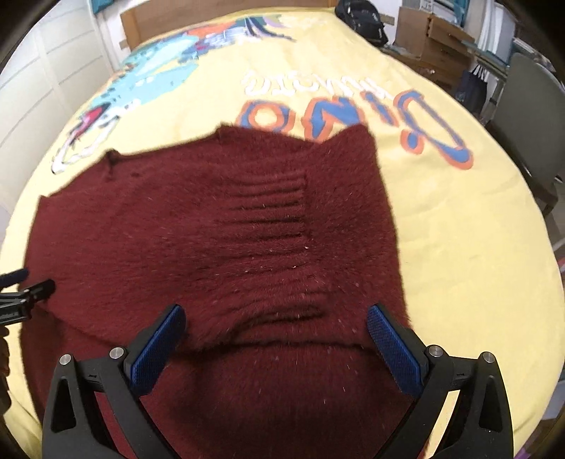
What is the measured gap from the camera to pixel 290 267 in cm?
14.0

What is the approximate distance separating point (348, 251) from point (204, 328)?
0.107 m

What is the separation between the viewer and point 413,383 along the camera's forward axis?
5.5 cm

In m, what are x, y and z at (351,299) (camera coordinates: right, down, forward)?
(0.047, 0.038, 0.132)

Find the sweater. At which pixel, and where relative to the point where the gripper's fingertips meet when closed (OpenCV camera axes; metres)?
(211, 247), offset (-0.046, -0.032, 0.012)

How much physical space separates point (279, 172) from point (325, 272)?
0.091m

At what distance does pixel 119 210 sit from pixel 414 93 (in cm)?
54.3

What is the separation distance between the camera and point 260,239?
0.146 metres

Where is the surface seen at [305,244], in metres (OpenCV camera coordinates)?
(0.018, 0.003, 0.146)

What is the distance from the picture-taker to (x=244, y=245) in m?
0.144

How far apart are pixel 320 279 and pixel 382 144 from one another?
0.182m

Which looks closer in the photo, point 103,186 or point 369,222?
point 369,222

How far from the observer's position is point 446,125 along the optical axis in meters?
0.253

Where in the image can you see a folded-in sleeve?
(272, 211)

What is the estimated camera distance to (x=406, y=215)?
17.3cm

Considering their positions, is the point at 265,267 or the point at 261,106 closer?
the point at 265,267

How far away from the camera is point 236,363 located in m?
0.123

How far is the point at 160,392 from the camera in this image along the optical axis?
0.363 ft
